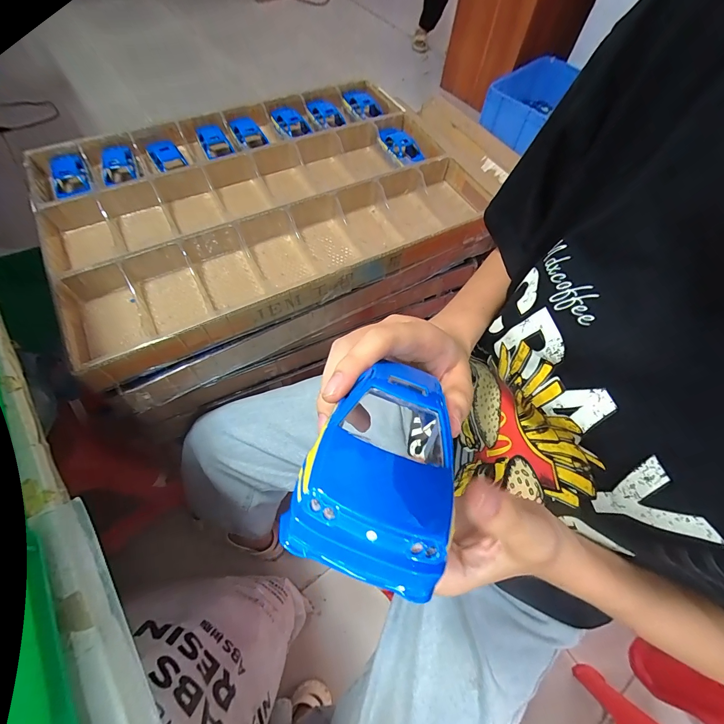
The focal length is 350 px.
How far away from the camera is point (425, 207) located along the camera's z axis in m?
0.623

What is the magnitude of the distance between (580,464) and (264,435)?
0.393 m

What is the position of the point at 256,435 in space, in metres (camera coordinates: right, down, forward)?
(-0.153, 0.107, 0.501)

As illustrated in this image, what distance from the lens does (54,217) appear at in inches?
20.15

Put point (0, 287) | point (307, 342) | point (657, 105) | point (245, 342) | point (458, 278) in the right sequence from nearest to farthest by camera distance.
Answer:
point (657, 105), point (245, 342), point (307, 342), point (458, 278), point (0, 287)

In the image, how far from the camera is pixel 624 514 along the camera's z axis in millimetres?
204

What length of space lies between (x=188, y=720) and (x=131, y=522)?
0.462 meters

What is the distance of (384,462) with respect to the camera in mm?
116

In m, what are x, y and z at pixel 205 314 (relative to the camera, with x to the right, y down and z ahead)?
(-0.218, -0.066, 0.485)

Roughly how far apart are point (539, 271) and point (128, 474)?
0.860m

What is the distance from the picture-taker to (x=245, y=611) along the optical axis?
63.5 cm

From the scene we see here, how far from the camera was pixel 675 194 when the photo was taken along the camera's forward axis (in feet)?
0.566

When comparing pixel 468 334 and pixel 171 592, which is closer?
pixel 468 334

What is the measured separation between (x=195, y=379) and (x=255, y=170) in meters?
0.376

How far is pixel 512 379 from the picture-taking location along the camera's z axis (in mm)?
275

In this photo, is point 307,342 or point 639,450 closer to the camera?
point 639,450

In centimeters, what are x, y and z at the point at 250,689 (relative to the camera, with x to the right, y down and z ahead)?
(-17.6, 52.0, 54.9)

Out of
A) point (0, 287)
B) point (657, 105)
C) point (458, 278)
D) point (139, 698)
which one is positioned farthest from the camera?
point (0, 287)

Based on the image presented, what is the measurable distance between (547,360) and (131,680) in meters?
0.339

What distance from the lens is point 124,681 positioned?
214 mm

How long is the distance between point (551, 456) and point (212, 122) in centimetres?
74.8

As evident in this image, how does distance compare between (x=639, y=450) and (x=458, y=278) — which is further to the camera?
(x=458, y=278)

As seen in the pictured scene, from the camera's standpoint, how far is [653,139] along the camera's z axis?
7.21 inches
